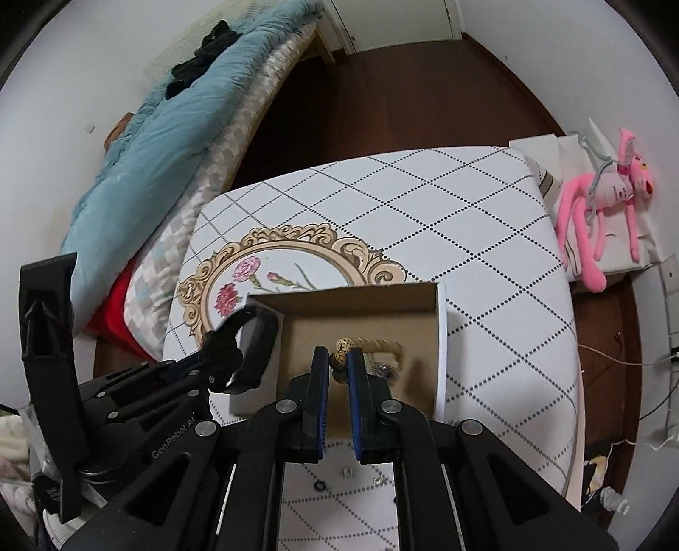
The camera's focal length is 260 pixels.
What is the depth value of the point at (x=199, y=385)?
13.7 cm, roughly.
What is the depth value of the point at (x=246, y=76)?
59.4 cm, roughly.
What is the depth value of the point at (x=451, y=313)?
23.8 cm, roughly.
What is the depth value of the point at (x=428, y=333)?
23.7 cm, roughly.
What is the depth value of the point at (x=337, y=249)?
30.9 cm, roughly.
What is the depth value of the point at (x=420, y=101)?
97.3 cm, roughly.
